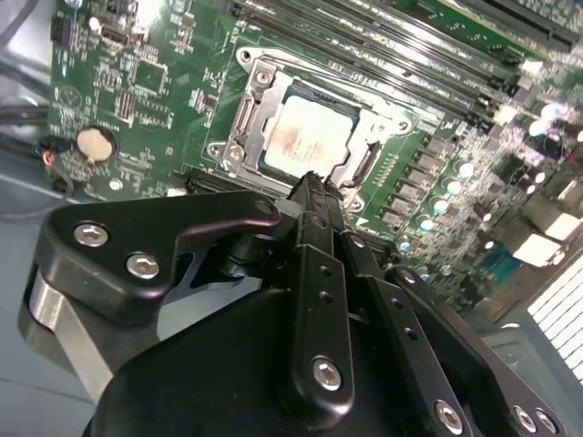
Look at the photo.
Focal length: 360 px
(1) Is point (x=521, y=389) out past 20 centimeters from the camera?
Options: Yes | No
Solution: No
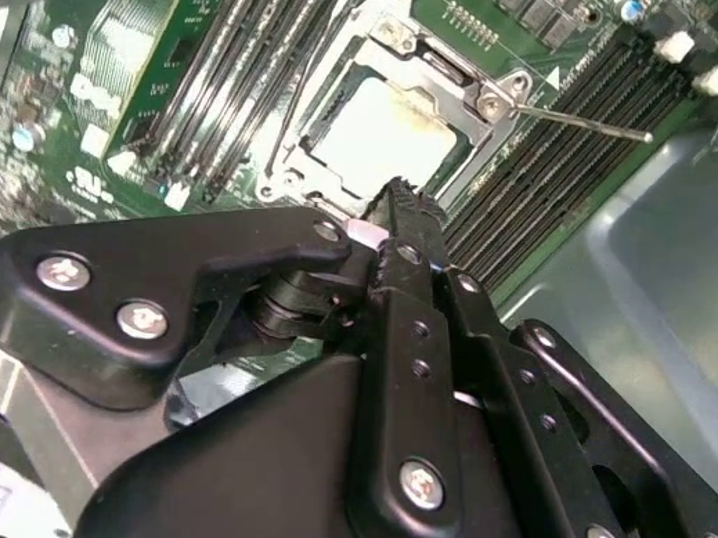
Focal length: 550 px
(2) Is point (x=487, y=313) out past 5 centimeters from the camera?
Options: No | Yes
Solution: Yes
